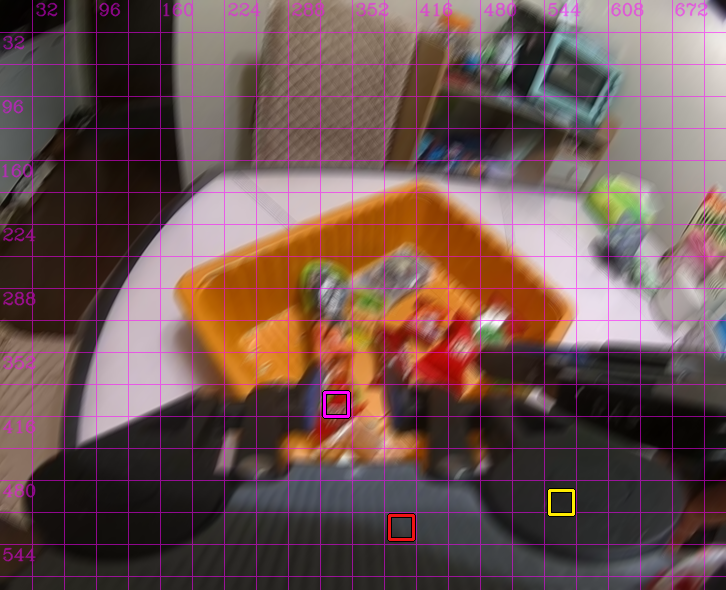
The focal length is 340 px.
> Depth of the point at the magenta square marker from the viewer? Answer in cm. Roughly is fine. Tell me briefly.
22 cm.
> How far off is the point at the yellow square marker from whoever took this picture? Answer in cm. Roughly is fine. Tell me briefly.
4 cm.
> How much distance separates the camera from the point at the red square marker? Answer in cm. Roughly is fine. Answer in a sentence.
The point at the red square marker sits about 4 cm away.
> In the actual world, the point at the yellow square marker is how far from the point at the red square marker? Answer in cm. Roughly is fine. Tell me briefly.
Just about 3 cm.
